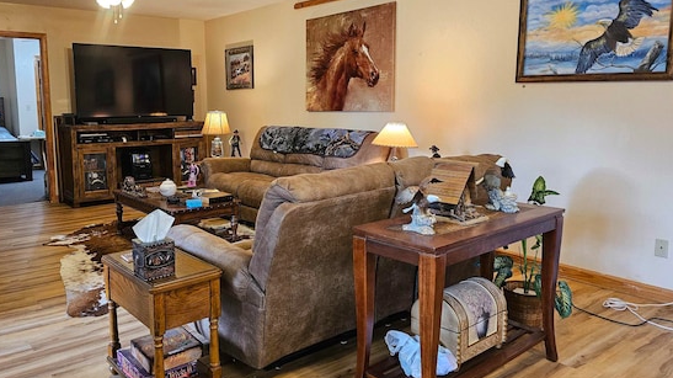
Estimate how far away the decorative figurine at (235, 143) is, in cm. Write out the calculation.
Edges: (235, 129), (236, 156)
True size ≈ 36.1 cm
Apparent size = √((236 − 235)² + (156 − 129)²) = 27 px
Focal length ≈ 510 px
Distance from the camera = focal length × true size / apparent size = 510 × 36.1 / 27 = 681.9 cm
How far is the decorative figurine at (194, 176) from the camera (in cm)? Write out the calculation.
Edges: (195, 162), (192, 187)
True size ≈ 23.5 cm
Apparent size = √((195 − 192)² + (187 − 162)²) = 25 px
Distance from the camera = focal length × true size / apparent size = 510 × 23.5 / 25 = 479.4 cm
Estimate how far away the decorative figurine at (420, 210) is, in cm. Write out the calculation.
Edges: (426, 179), (426, 235)
True size ≈ 21.9 cm
Apparent size = 235 − 179 = 56 px
Distance from the camera = focal length × true size / apparent size = 510 × 21.9 / 56 = 199.4 cm
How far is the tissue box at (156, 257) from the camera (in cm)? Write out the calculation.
Edges: (153, 242), (153, 282)
True size ≈ 15.6 cm
Apparent size = 282 − 242 = 40 px
Distance from the camera = focal length × true size / apparent size = 510 × 15.6 / 40 = 198.9 cm
